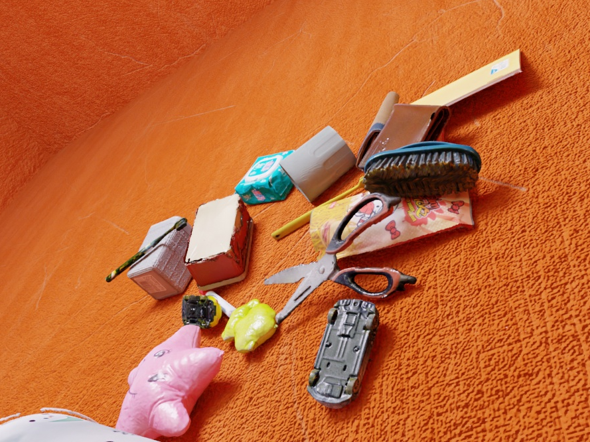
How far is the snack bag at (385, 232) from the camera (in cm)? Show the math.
Edges: (310, 236), (469, 196)
True size across the line of sight ~ 21.0 cm
Size in the image = sqrt((469 - 310)**2 + (236 - 196)**2) = 164 px
Focal length ~ 610 px
Distance from the camera = focal length * true size / size in the image = 610 * 21.0 / 164 = 78.1 cm
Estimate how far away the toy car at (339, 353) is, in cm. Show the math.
Edges: (358, 299), (327, 407)
True size across the line of sight ~ 11.8 cm
Size in the image = sqrt((358 - 327)**2 + (407 - 299)**2) = 112 px
Distance from the camera = focal length * true size / size in the image = 610 * 11.8 / 112 = 64.3 cm
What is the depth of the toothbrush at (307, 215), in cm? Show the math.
Edges: (273, 238), (363, 182)
True size across the line of sight ~ 16.5 cm
Size in the image = sqrt((363 - 273)**2 + (238 - 182)**2) = 106 px
Distance from the camera = focal length * true size / size in the image = 610 * 16.5 / 106 = 95.0 cm
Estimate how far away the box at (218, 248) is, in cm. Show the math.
Edges: (226, 196), (212, 289)
True size across the line of sight ~ 15.4 cm
Size in the image = sqrt((226 - 212)**2 + (289 - 196)**2) = 94 px
Distance from the camera = focal length * true size / size in the image = 610 * 15.4 / 94 = 99.9 cm
